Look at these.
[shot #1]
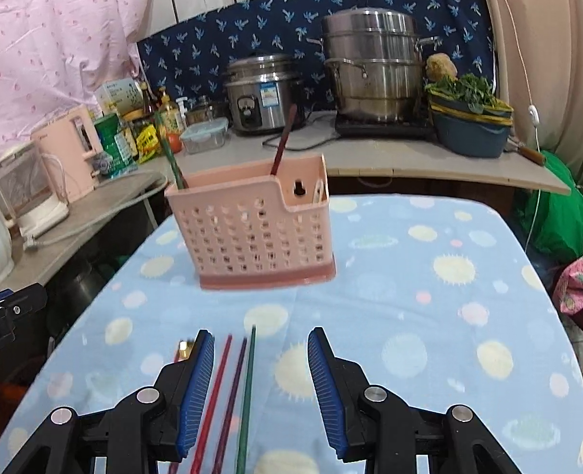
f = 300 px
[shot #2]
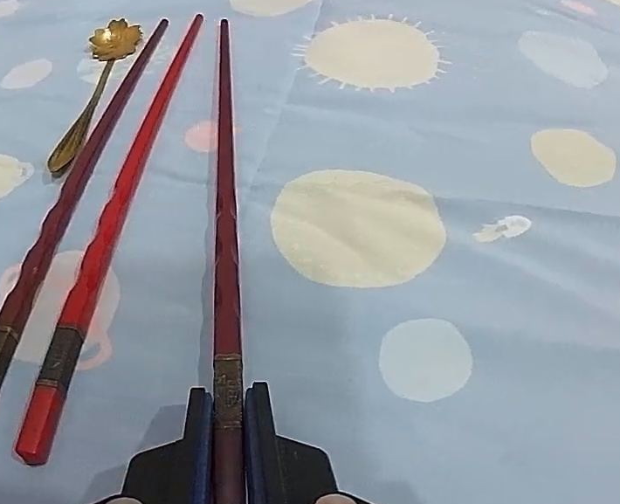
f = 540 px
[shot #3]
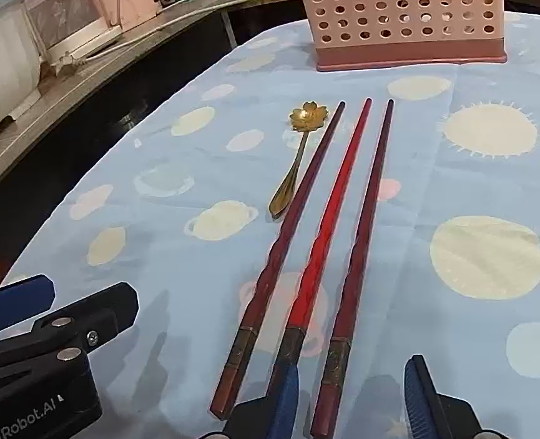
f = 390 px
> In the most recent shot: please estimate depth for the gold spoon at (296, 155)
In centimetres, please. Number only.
25.7
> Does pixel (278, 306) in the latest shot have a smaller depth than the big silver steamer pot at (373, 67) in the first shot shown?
Yep
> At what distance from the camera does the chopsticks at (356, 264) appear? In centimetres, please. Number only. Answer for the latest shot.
17.1
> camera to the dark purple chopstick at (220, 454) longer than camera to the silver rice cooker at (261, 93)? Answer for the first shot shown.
Nope
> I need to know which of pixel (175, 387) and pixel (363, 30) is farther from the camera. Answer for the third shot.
pixel (363, 30)
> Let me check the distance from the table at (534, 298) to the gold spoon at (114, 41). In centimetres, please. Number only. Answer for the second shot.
22.4
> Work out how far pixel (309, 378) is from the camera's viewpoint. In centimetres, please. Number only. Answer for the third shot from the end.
26.2
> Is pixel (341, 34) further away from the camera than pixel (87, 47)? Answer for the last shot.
Nope
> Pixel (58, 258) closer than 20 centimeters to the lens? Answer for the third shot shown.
Nope
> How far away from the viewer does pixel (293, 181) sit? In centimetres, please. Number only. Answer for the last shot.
23.5
